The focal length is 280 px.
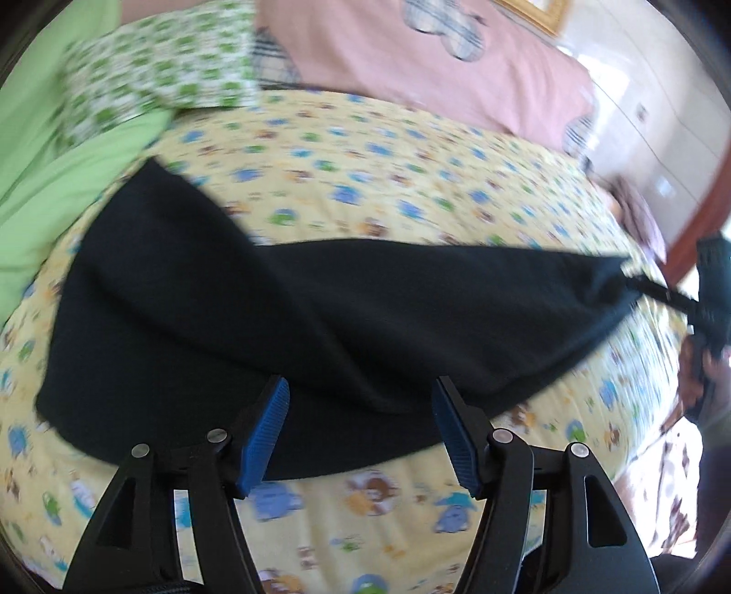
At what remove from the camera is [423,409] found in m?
0.17

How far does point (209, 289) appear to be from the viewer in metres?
0.15

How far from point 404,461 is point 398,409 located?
3.5 cm

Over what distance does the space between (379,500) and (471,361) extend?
113mm

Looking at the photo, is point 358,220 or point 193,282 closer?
point 193,282

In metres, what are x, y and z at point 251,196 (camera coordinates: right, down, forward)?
(-0.114, -0.117, 0.266)

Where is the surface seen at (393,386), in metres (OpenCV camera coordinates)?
(0.021, 0.050, 0.171)

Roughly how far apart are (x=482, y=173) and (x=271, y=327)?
1.356 ft

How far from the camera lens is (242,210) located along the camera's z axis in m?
0.25

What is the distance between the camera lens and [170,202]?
14.7cm

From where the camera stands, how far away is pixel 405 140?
394mm

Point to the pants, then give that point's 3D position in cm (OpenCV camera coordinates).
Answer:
(319, 329), at (-2.3, 1.3, 16.2)

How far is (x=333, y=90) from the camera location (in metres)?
0.41

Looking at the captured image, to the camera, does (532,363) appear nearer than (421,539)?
No

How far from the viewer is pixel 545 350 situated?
21.1cm

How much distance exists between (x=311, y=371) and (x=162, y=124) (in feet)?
1.49

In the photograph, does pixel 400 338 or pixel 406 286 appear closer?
pixel 400 338

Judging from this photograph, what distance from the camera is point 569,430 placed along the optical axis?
17.8cm
